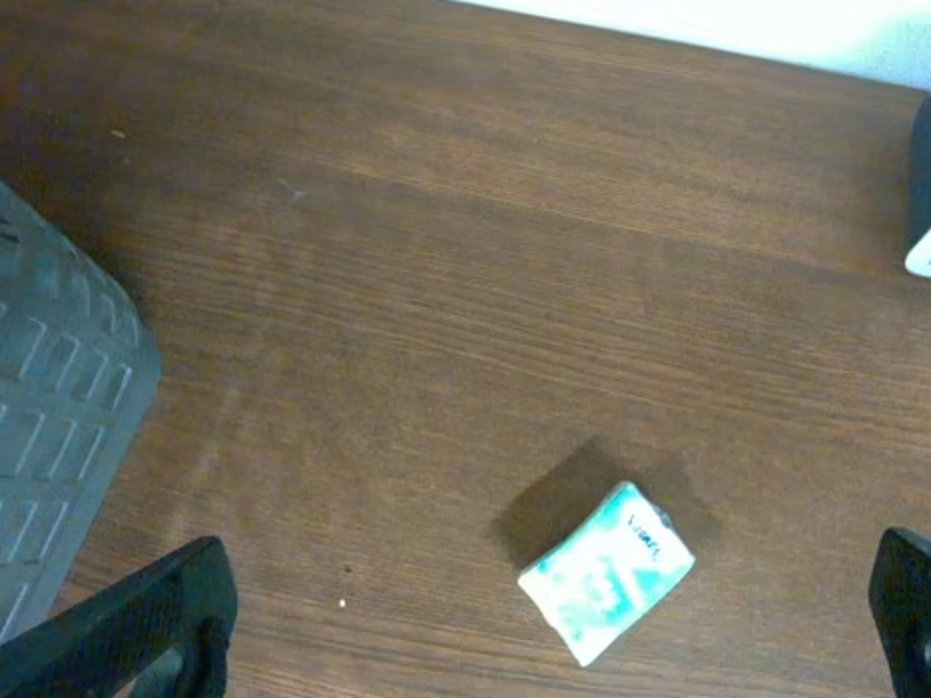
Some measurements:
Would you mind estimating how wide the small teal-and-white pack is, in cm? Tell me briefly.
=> Looks like 5.1 cm.
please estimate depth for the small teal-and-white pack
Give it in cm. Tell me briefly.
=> 31.8 cm from the camera.
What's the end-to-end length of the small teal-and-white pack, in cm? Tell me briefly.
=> Approximately 7.7 cm.
